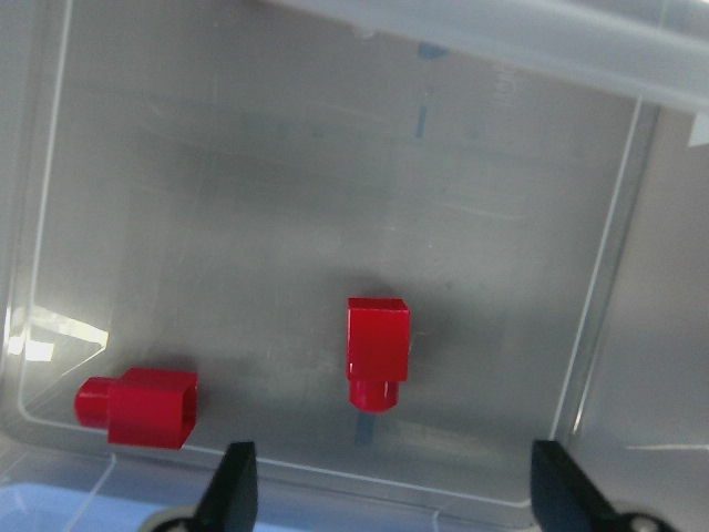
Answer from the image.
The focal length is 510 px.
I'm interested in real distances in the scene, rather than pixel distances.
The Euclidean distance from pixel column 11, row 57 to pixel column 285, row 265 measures 19cm.
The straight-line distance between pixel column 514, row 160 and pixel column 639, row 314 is 12cm.
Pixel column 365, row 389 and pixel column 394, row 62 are 18cm apart.
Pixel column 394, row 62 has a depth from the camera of 29cm.
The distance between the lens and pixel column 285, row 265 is 30cm.
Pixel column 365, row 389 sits 27cm from the camera.
